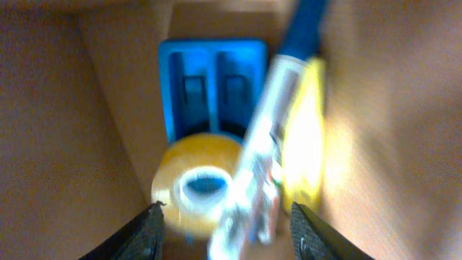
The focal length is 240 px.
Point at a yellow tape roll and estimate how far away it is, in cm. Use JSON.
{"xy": [201, 157], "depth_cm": 11.7}
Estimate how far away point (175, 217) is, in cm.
12.8
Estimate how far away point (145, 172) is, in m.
0.168
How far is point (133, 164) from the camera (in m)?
0.165
